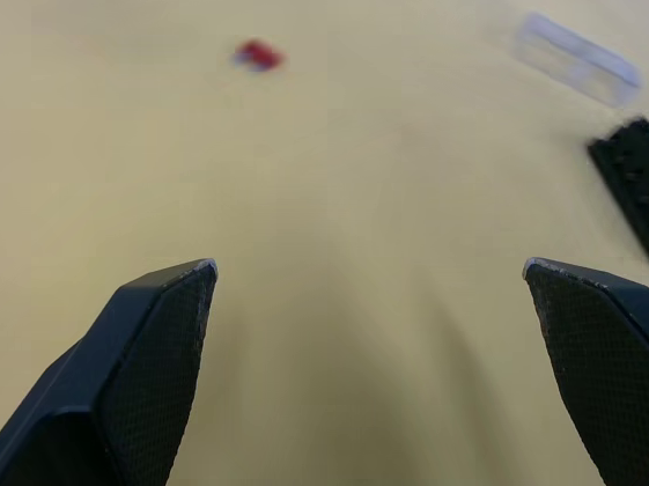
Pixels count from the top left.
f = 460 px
(1) what depth is point (163, 434) at
[m] Number only.
Solution: 0.075
(2) What's the range from the camera to point (644, 472), in m? Number only.
Solution: 0.063
(3) Pick the farther one: point (343, 316) or point (621, 389).
Solution: point (343, 316)
(4) Depth-wise, point (447, 308) or point (327, 338): which comes first?
Solution: point (327, 338)
(5) What depth would a depth sensor at the camera report for point (171, 448), in m? Number only.
Solution: 0.079
(6) Estimate the true distance between point (327, 338) and point (621, 389). [m] Number only.
Solution: 0.083
